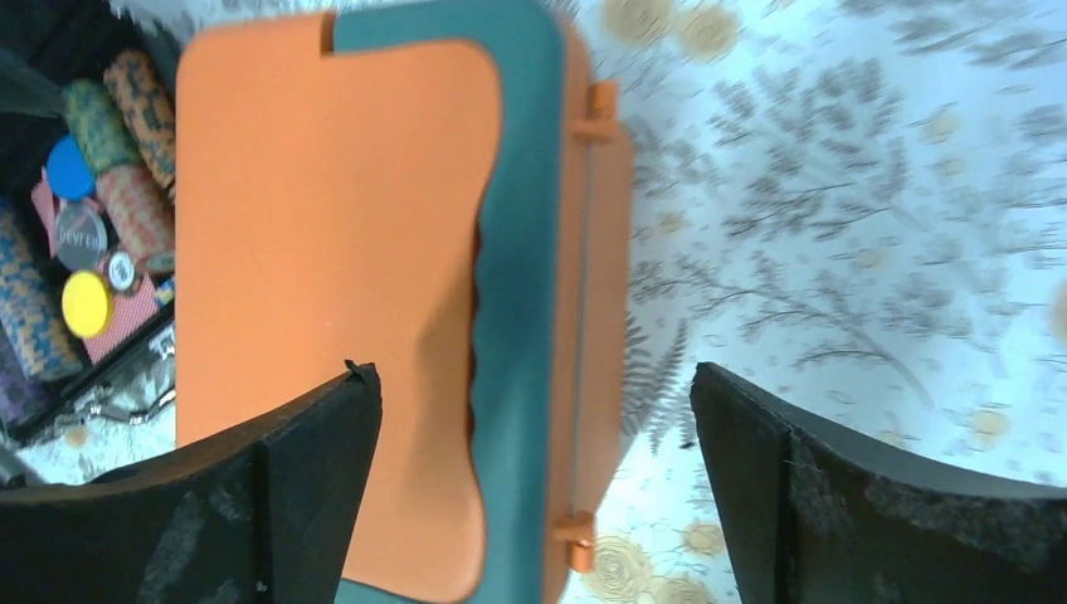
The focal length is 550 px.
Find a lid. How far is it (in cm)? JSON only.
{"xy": [87, 296], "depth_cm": 40.7}
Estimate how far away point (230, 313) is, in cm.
19.4
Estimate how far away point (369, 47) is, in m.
0.174
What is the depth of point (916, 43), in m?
0.256
